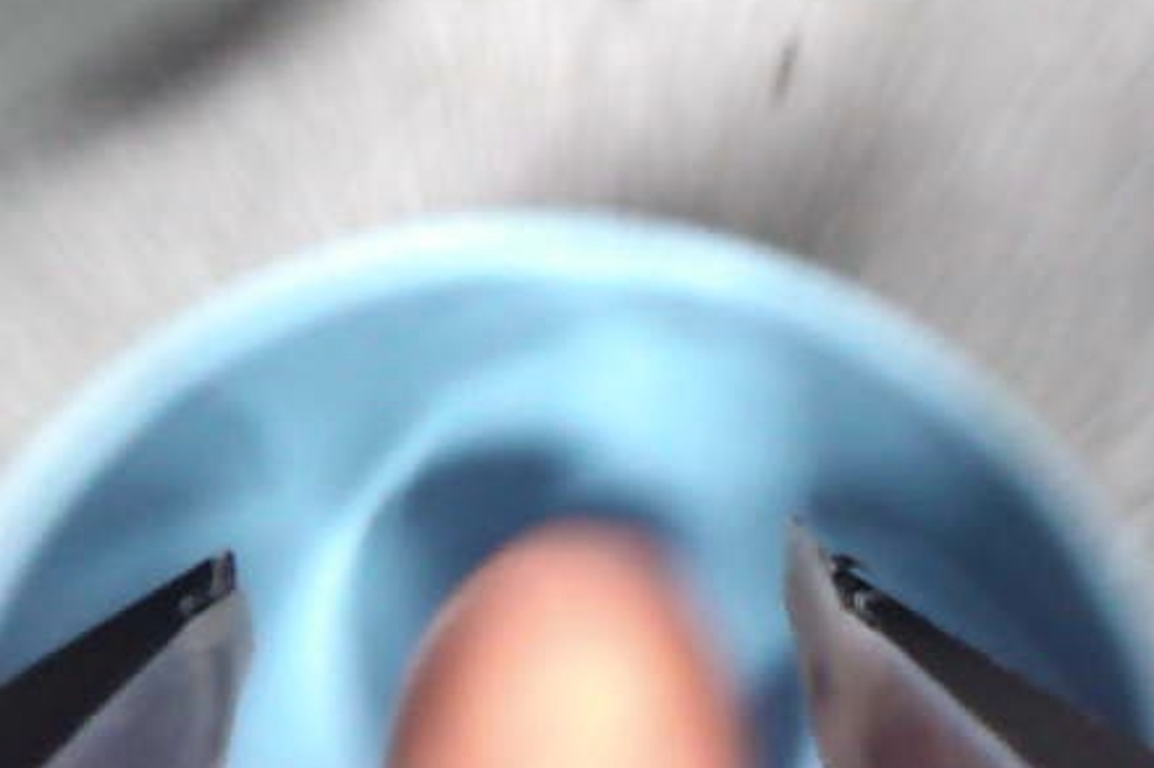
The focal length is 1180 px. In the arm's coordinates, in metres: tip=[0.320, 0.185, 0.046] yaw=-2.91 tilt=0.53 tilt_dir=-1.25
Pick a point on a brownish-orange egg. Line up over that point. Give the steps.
Brownish-orange egg: pixel (573, 729)
Spot straight below the gripper: (523, 584)
Error right in the image ≈ 0.006 m
Error up in the image ≈ -0.015 m
Image right, in the arm's axes = (cos(yaw), sin(yaw)) = (cos(-2.91), sin(-2.91)) = (-0.973, -0.230)
Image up, in the arm's axes = (-sin(yaw), cos(yaw)) = (0.230, -0.973)
Move = error right × image right + error up × image up = 0.006 × (-0.973, -0.230) + (-0.015) × (0.230, -0.973) = (-0.009, 0.013) m
Goal = tip + move = (0.320, 0.185) + (-0.009, 0.013) = (0.311, 0.198) m
Distance to move = √((-0.009)² + 0.013²) = 0.016 m
Lined up before the move (within 0.02 m)? 0.016 < 0.02, so yes
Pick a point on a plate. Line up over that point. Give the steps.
Plate: pixel (190, 488)
Spot straight below the gripper: (523, 584)
Error right in the image ≈ -0.035 m
Error up in the image ≈ 0.010 m
Image right, in the arm's axes = (cos(yaw), sin(yaw)) = (cos(-2.91), sin(-2.91)) = (-0.973, -0.230)
Image up, in the arm's axes = (-sin(yaw), cos(yaw)) = (0.230, -0.973)
Move = error right × image right + error up × image up = -0.035 × (-0.973, -0.230) + 0.010 × (0.230, -0.973) = (0.036, -0.002) m
Goal = tip + move = (0.320, 0.185) + (0.036, -0.002) = (0.356, 0.183) m
Distance to move = √(0.036² + (-0.002)²) = 0.036 m
Lined up before the move (within 0.02 m)? 0.036 ≥ 0.02, so no
